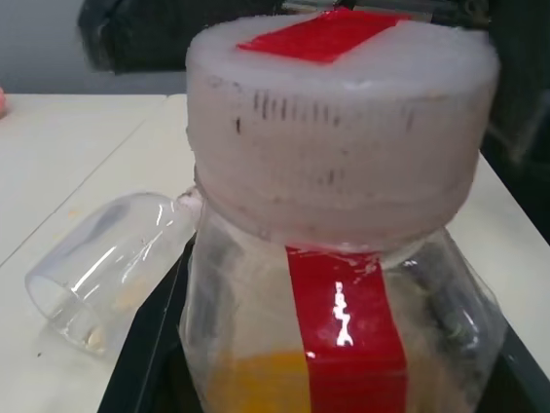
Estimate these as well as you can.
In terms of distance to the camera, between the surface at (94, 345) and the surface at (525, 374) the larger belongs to the surface at (94, 345).
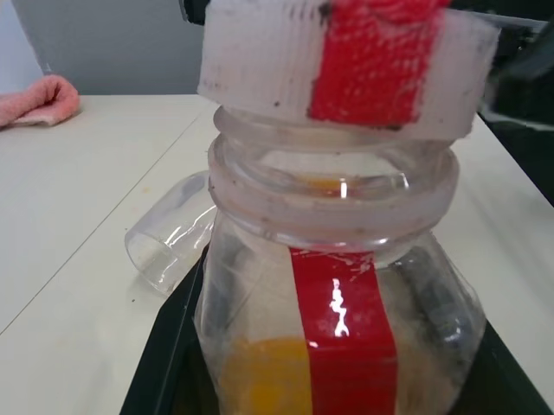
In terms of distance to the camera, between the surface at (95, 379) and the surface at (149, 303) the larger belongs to the surface at (149, 303).
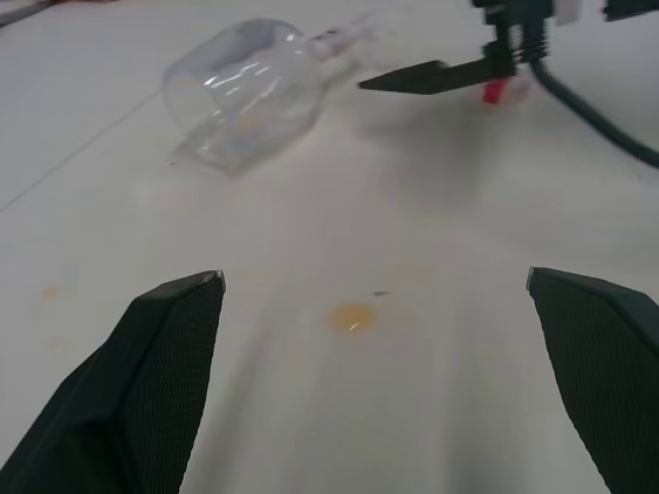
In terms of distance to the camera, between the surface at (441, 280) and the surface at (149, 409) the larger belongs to the surface at (441, 280).
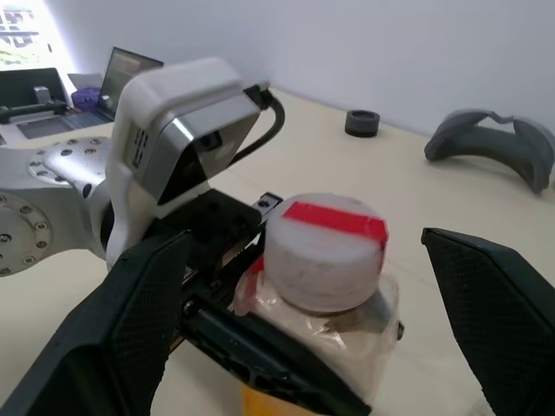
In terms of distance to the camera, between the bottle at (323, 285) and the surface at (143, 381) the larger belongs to the bottle at (323, 285).
